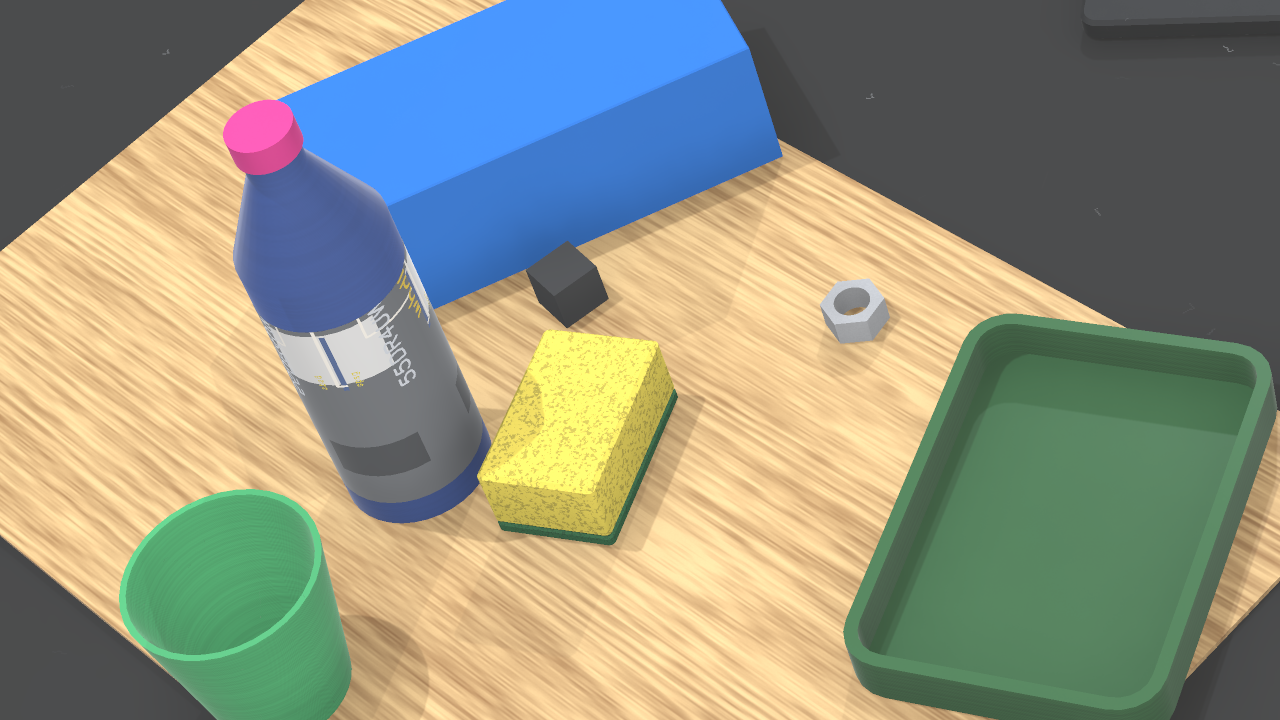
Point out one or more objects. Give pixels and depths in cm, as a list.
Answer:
- bottle (352, 324): 136.0 cm
- box (541, 128): 149.4 cm

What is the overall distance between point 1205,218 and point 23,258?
59.2 cm

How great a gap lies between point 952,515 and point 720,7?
286 mm

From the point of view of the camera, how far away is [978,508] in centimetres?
137.6

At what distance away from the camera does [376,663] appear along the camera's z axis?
1407 millimetres

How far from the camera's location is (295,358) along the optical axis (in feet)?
4.530

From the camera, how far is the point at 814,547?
54.66 inches

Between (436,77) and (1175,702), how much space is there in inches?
18.83

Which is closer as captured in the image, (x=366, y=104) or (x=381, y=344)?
(x=381, y=344)

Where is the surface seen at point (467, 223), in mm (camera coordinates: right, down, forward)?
(-80, -63, 1510)

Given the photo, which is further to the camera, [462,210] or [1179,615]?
[462,210]

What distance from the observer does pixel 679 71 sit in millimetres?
1496

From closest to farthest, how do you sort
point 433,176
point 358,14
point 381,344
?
point 381,344, point 433,176, point 358,14

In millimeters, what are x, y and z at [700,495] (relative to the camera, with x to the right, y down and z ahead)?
(27, 59, 1423)

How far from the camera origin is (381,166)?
4.935 ft

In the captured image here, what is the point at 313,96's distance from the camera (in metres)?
1.549

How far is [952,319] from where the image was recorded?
1453 millimetres

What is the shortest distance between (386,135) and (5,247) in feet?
0.805
